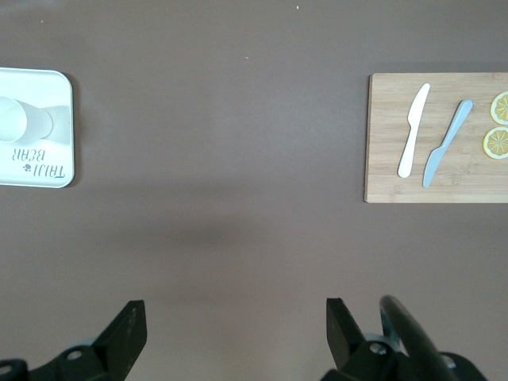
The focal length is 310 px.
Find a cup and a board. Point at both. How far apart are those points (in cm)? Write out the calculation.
Cup: at (24, 122), depth ~ 50.5 cm
Board: at (468, 176), depth ~ 57.4 cm
Difference in the image plane ~ 79.1 cm
Depth difference = 57.4 - 50.5 = 6.9 cm
Distance = sqrt(difference in the image plane**2 + depth difference**2) = sqrt(79.1**2 + 6.9**2) = 79.4 cm
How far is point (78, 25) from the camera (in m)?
0.562
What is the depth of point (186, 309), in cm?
63.5
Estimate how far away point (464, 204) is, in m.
0.593
